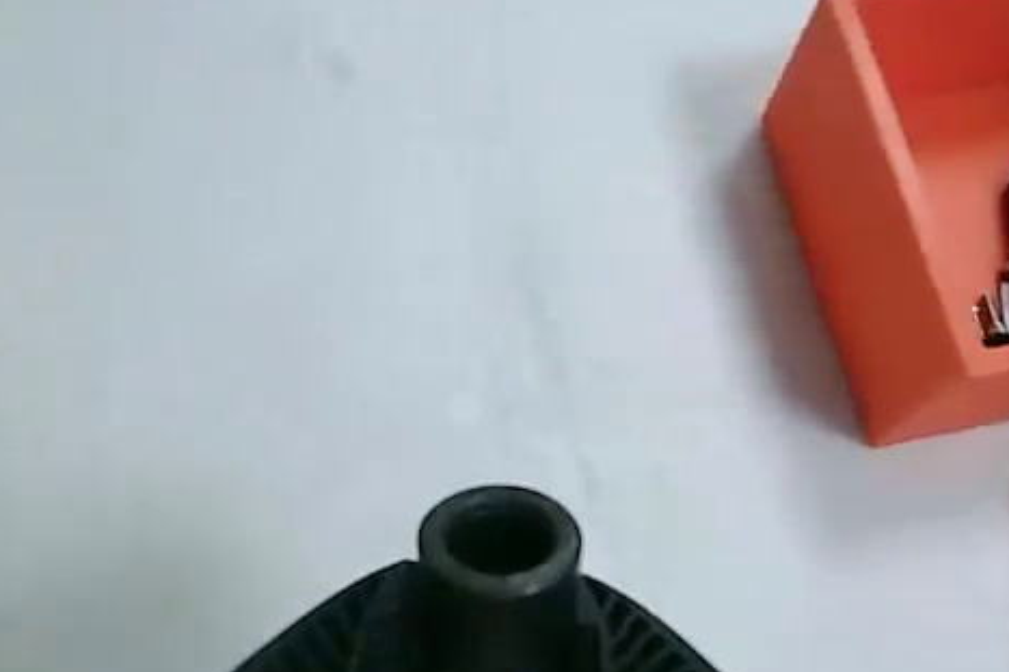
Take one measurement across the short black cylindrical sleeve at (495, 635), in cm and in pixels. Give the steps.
True span ≈ 2.0 cm
Opposite edges: (430, 638), (581, 632)
Span in the image = sqrt((581 - 430)^2 + (638 - 632)^2) = 151 px
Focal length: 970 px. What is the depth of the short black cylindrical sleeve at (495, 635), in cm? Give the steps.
Distance from the camera = focal length * true span / span in the image = 970 * 2.0 / 151 = 12.8 cm
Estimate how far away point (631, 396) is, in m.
0.241
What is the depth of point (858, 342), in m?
0.236
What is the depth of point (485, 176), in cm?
25.7
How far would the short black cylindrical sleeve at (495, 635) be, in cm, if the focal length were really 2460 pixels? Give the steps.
Distance from the camera = focal length * true span / span in the image = 2460 * 2.0 / 151 = 32.6 cm
